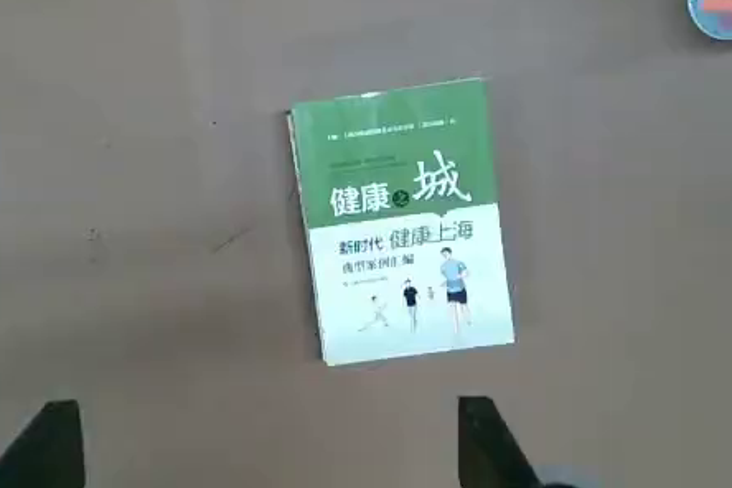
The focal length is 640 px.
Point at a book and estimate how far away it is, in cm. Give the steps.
Position in the image: (394, 165)
Endpoints: (386, 91), (418, 353)
Size in pixels = sqrt((418 - 386)^2 + (353 - 91)^2) = 264 px
Real size ≈ 23.9 cm
Depth = focal length * real size / size in pixels = 640 * 23.9 / 264 = 57.9 cm
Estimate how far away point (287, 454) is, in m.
0.623
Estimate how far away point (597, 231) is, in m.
0.620
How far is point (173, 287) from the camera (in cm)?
61.5
